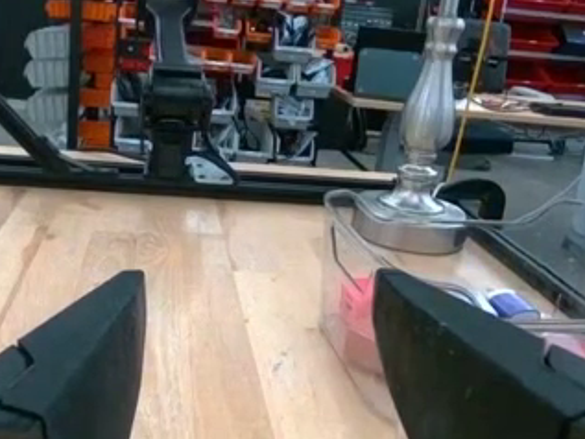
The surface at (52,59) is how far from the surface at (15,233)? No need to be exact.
around 2300 mm
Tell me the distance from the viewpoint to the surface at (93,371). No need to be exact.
around 71 mm
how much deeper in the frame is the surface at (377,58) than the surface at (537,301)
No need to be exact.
around 1688 mm
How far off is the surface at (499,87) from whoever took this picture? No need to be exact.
around 3170 mm
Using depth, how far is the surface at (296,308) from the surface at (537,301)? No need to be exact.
around 240 mm
